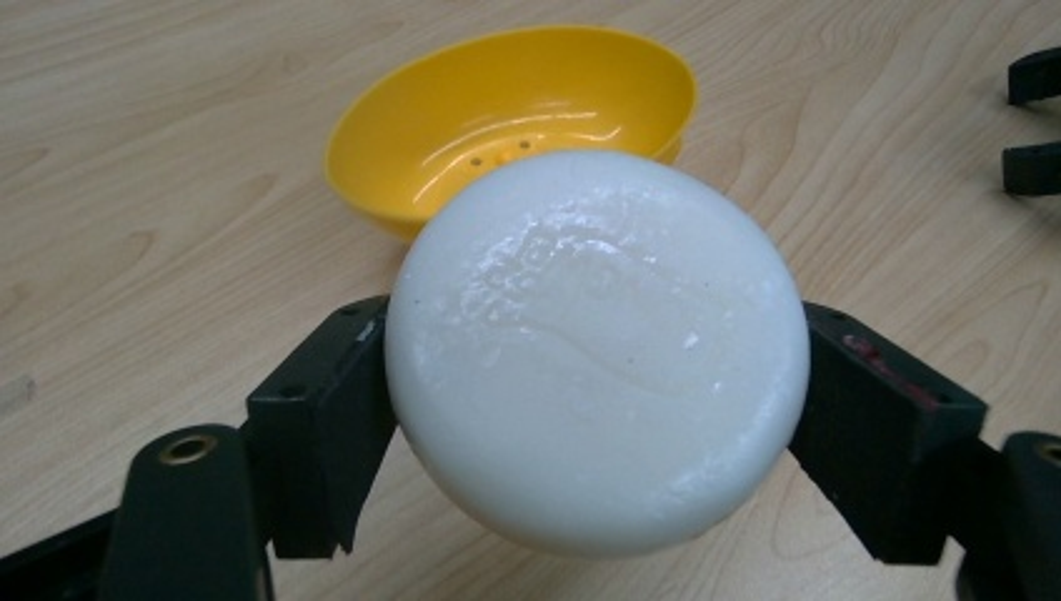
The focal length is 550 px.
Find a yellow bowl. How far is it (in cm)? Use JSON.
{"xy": [524, 93], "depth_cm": 19.8}
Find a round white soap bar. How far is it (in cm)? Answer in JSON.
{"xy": [599, 354], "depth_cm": 7.4}
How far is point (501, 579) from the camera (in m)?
0.158
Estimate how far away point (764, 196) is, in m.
0.238
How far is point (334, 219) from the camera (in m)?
0.213
